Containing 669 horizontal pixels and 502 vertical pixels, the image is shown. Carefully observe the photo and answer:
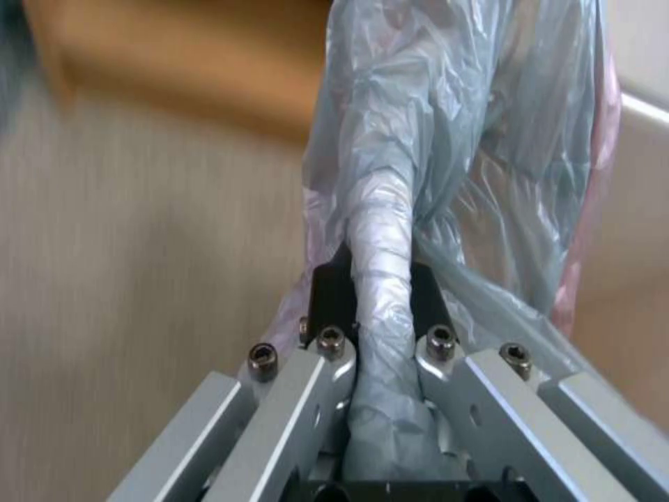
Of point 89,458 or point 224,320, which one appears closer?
point 89,458

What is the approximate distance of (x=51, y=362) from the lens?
0.278 meters

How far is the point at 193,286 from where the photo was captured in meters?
0.342

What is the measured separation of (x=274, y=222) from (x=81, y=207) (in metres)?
0.191

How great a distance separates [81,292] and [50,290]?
0.023 m

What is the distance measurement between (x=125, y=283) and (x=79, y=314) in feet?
0.132

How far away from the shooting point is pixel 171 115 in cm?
38.6

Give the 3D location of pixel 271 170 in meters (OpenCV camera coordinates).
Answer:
(-0.079, -0.074, 0.426)

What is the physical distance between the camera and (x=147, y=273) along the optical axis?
33.0cm

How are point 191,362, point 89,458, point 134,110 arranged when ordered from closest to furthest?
point 89,458 → point 191,362 → point 134,110

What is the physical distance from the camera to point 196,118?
0.392 meters

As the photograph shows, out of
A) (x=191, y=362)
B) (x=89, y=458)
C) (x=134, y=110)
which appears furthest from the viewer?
(x=134, y=110)

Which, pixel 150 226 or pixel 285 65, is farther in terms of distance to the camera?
pixel 285 65

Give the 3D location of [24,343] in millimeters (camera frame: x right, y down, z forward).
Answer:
(-255, 58, 276)

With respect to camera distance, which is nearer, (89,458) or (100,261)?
(89,458)

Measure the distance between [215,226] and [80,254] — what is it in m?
0.124

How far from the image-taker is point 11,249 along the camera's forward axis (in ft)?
0.967

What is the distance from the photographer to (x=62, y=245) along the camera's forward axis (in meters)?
0.310

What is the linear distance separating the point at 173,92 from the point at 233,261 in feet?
0.488

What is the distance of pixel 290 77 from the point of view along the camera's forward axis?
0.410 metres

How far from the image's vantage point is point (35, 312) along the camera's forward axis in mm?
285

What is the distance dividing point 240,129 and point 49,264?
0.214 meters

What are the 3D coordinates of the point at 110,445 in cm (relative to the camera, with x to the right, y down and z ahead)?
(-18.2, 12.0, 27.3)
